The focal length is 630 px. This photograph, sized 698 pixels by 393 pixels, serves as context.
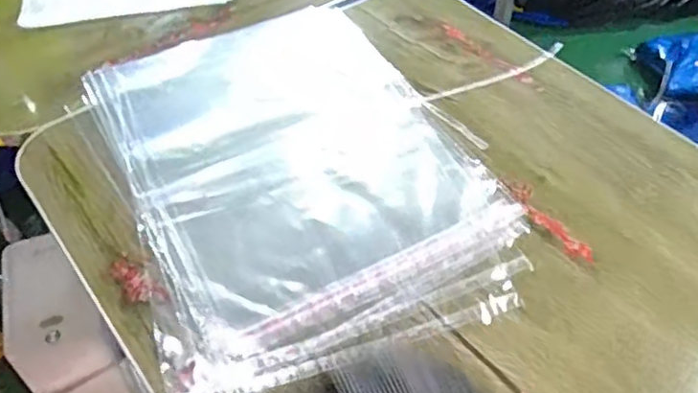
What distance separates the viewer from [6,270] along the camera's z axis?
3.119 ft

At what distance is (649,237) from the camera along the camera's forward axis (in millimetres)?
588

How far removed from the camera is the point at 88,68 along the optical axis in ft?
2.61

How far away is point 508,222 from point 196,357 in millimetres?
302

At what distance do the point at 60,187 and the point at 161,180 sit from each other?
0.10 meters

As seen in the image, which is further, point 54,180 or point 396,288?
point 54,180

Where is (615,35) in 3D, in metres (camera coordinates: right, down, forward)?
(0.715, -0.431, 1.630)

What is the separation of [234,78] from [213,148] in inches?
5.21

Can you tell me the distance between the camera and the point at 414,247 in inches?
23.04

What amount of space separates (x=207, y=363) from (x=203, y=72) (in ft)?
1.32

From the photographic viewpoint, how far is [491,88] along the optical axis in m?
0.75

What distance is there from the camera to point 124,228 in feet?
1.98

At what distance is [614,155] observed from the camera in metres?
0.66

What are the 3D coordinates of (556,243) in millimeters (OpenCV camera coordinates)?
(197, 45, 585)

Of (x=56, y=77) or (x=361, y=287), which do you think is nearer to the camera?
(x=361, y=287)

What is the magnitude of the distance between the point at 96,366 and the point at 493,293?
612 mm

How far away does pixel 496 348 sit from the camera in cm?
51.5

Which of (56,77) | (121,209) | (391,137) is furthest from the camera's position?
(56,77)

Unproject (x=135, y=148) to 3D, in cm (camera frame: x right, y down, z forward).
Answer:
(-22.1, -5.1, 67.7)

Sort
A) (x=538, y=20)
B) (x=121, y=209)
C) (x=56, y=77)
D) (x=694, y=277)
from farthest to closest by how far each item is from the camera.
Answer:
1. (x=538, y=20)
2. (x=56, y=77)
3. (x=121, y=209)
4. (x=694, y=277)

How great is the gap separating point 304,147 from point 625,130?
0.36m

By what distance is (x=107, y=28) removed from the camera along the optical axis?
0.84 m
